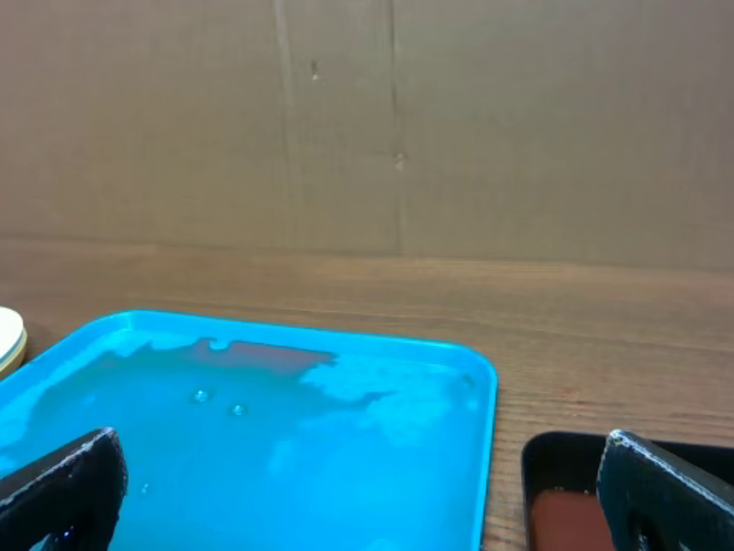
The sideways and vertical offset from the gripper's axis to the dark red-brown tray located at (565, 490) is 4.9 inches right and 6.8 inches down.
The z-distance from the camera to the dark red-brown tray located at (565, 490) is 11.8 inches.
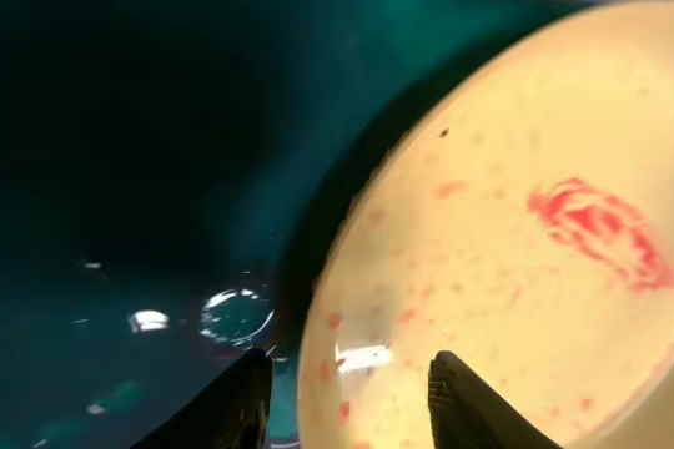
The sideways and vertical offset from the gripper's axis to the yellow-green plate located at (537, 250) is 2.5 inches right and 0.2 inches up.
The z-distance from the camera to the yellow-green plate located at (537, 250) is 5.4 inches.
